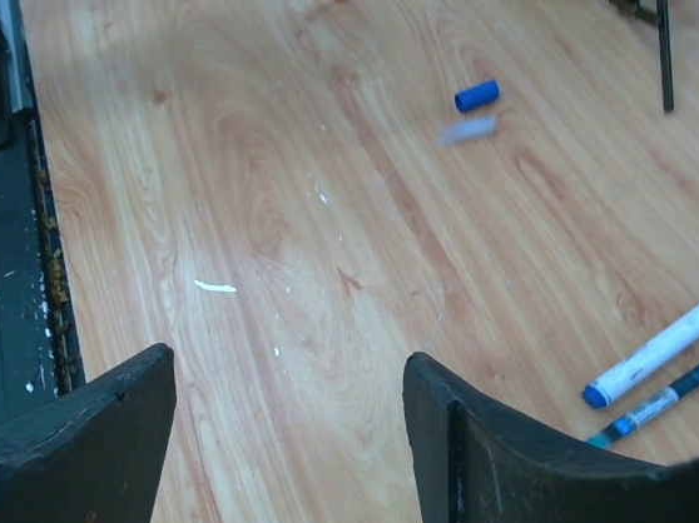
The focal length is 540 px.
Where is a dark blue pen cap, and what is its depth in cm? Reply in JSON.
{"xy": [481, 94], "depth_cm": 41.3}
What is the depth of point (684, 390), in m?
0.307
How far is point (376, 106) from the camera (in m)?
0.442
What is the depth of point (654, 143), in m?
0.384
